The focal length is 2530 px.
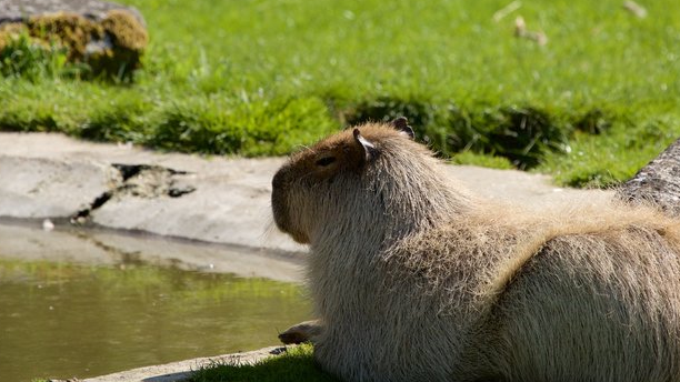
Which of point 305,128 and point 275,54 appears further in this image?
point 275,54

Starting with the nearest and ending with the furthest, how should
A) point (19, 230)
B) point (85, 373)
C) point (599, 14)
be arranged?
point (85, 373)
point (19, 230)
point (599, 14)

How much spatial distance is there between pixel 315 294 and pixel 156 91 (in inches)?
405

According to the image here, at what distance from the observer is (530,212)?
1084 centimetres

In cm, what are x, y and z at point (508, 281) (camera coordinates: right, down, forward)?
(66, 35, 989)

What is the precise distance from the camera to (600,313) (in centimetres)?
955

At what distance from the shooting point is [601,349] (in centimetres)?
960

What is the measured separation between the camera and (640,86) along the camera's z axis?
21.3 metres

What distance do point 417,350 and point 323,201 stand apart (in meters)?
1.14

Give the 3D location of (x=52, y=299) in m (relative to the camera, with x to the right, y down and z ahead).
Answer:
(-1.62, 0.61, 14.25)

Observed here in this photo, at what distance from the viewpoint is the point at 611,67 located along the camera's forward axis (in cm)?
2297

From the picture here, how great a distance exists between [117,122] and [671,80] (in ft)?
16.8

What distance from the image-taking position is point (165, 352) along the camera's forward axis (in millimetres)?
12426

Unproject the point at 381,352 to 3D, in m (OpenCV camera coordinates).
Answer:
(0.17, 0.66, 10.32)

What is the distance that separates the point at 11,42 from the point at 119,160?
14.5 ft

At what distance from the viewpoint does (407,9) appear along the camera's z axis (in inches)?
1104

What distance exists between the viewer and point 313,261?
11.1 metres

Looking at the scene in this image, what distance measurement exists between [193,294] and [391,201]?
3.93 metres

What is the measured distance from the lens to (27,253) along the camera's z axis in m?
16.1

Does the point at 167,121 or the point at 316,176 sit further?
the point at 167,121

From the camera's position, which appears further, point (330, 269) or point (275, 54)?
point (275, 54)

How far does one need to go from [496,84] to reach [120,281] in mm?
6269

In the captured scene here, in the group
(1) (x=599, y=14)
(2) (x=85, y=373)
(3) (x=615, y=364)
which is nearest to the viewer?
(3) (x=615, y=364)
